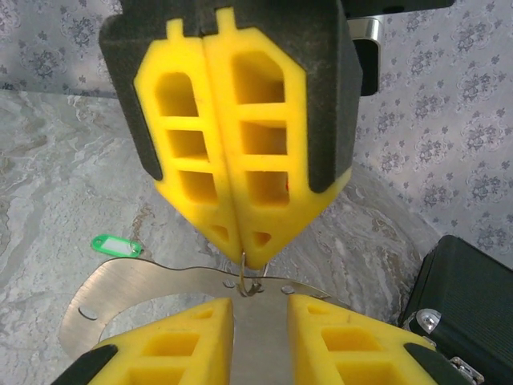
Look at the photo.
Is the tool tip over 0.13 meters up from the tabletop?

Yep

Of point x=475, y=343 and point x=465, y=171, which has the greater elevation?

It's point x=465, y=171.

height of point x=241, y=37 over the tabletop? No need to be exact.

Its height is 0.25 meters.

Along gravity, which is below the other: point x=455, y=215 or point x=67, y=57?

Point x=455, y=215 is lower.

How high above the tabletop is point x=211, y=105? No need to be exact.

Its height is 0.24 meters.

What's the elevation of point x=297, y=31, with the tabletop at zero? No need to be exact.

It's 0.26 meters up.

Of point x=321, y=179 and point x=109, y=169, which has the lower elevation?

It's point x=109, y=169.

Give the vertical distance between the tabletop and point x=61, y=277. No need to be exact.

Its height is 0.00 meters.

